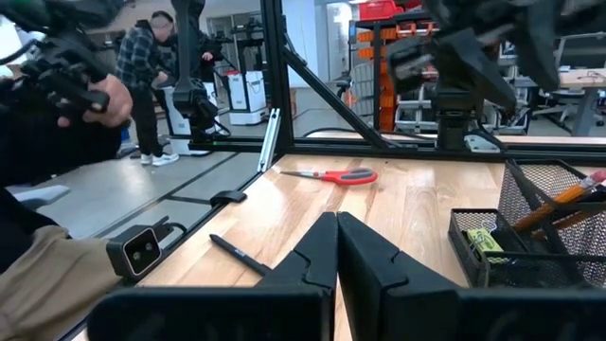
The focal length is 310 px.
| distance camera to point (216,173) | 306.9 cm |
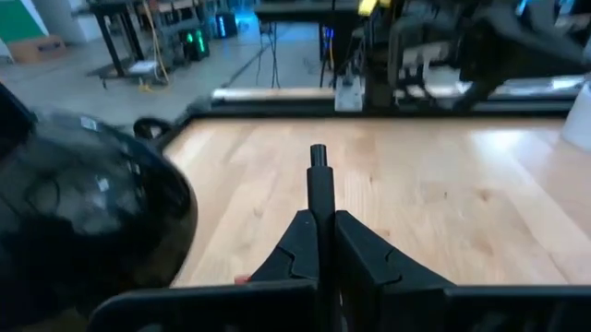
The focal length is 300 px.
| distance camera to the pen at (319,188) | 10.7 cm |
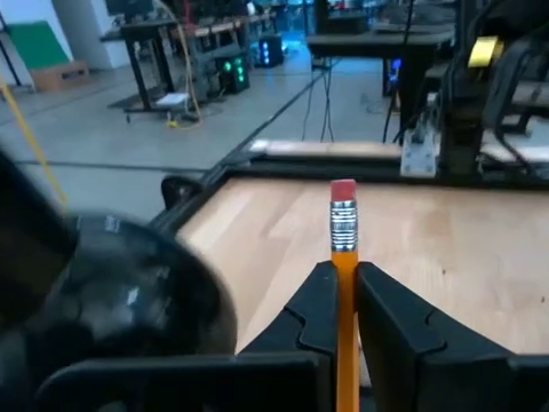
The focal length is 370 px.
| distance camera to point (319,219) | 48.4 cm |
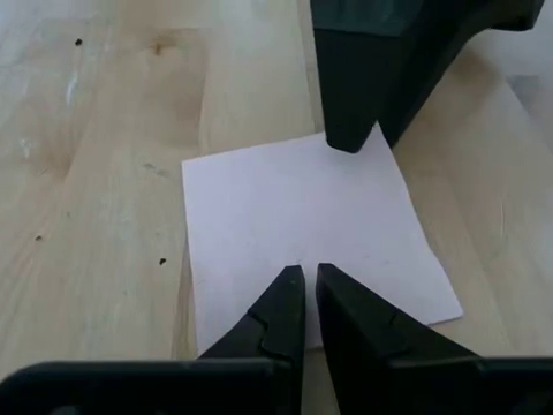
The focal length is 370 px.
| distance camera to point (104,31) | 14.9 cm |
